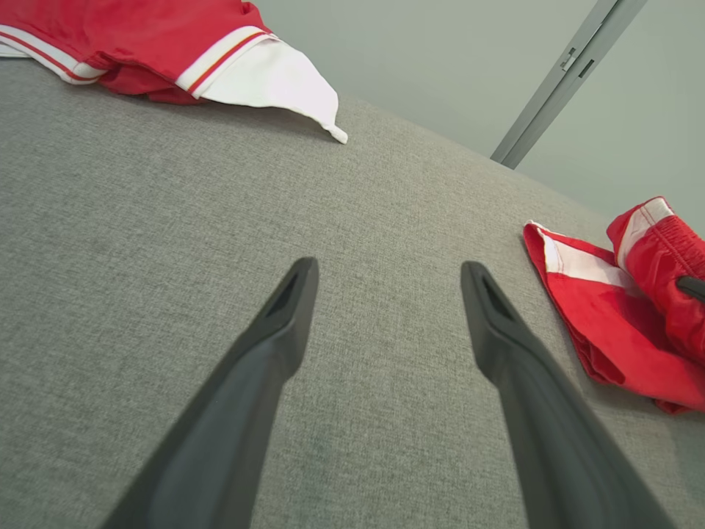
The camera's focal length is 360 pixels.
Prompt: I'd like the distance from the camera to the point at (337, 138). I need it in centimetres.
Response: About 29.1 centimetres from the camera.

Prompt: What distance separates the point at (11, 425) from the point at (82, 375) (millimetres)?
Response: Around 24 millimetres, point to point.

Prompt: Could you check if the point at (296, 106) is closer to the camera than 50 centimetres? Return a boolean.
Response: True

